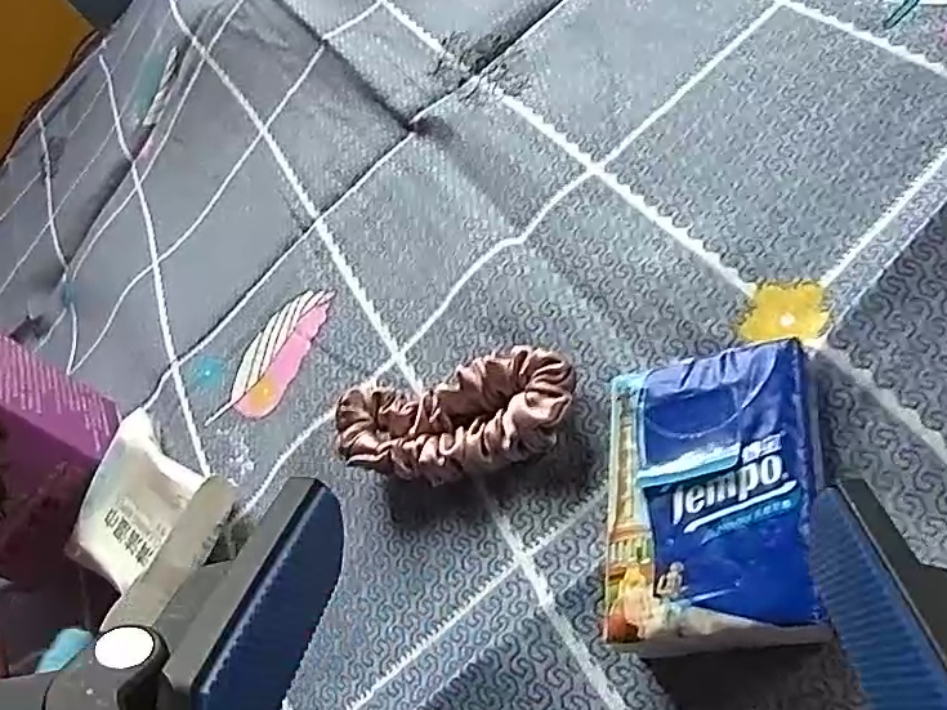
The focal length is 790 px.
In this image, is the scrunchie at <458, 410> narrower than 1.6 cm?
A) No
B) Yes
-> A) No
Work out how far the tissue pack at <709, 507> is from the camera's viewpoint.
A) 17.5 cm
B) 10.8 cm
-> A) 17.5 cm
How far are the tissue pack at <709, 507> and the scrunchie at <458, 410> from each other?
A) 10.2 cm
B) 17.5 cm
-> A) 10.2 cm
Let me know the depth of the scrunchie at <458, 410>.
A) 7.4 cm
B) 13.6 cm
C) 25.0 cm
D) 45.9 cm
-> C) 25.0 cm
